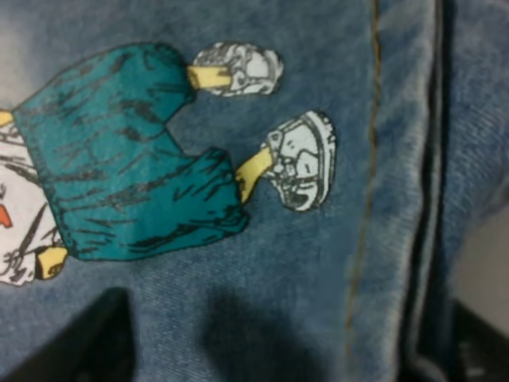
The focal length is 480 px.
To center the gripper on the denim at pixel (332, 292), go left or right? right
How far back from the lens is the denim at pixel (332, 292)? approx. 115 mm
